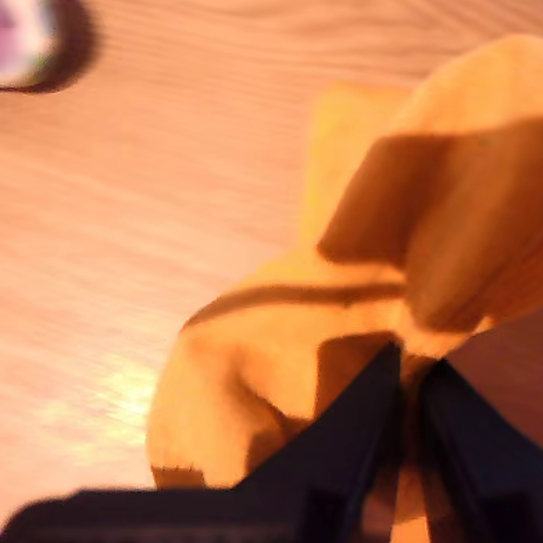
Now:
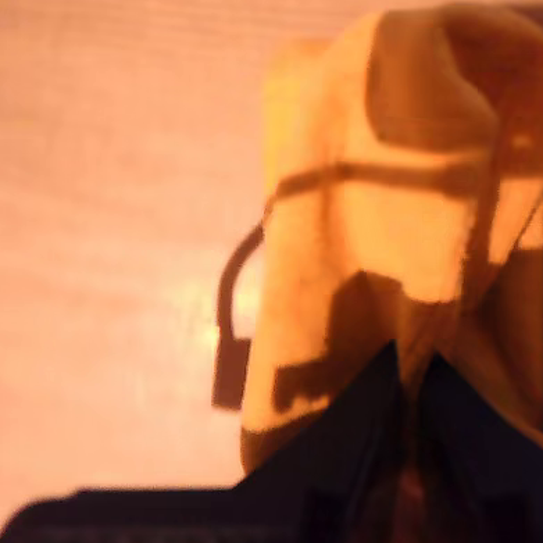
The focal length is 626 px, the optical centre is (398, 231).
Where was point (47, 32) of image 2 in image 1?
[152, 93]
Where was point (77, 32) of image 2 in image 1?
[171, 95]
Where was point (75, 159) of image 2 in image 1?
[159, 174]
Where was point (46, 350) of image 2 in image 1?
[119, 300]
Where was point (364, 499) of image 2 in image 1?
on the gripper
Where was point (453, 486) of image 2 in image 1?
on the gripper
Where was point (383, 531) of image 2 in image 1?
on the gripper
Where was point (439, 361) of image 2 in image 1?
on the gripper
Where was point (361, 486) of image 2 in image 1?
on the gripper
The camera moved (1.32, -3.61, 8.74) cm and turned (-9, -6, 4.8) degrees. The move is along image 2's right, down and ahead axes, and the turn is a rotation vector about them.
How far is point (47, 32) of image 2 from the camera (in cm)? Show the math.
Match in image 1: (152, 93)
Lens distortion: small
Corrected for the turn = (152, 93) rotated by (9, 6, -4.8) degrees = (201, 12)
Shift in x = 201 - 47 = 154 px
Pixels from centre = 201 - 398 = -197 px
Depth = (focal length * move right - pixels from centre * move ahead) / shift = (626 * 1.32 - (-197) * 8.74) / 154 = (826.32 - (-1721.78)) / 154 = 2548.1 / 154 = 16.5 cm
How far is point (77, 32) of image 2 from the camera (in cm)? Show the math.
Match in image 1: (171, 95)
Lens distortion: small
Corrected for the turn = (171, 95) rotated by (9, 6, -4.8) degrees = (220, 11)
Shift in x = 220 - 77 = 143 px
Pixels from centre = 220 - 398 = -178 px
Depth = (focal length * move right - pixels from centre * move ahead) / shift = (626 * 1.32 - (-178) * 8.74) / 143 = (826.32 - (-1555.72)) / 143 = 2382.04 / 143 = 16.7 cm
